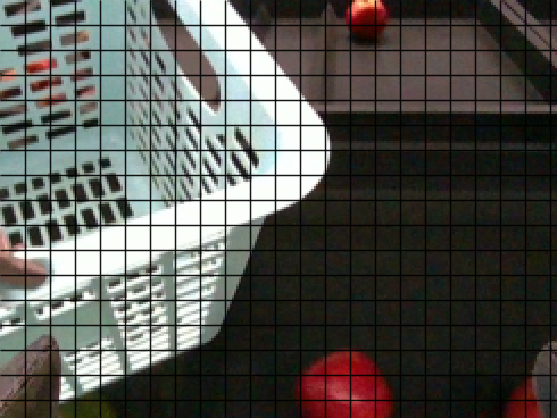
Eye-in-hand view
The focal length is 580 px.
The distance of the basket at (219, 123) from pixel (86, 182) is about 20 cm.
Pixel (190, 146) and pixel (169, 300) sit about 10 cm from each other.
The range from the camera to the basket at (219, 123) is 29 cm.
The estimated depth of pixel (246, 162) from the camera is 27 cm.
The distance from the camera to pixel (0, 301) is 17 cm.
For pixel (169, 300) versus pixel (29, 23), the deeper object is pixel (29, 23).
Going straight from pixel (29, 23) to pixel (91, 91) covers 7 cm.
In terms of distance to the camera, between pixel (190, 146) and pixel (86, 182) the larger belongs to pixel (86, 182).
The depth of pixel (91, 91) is 45 cm.
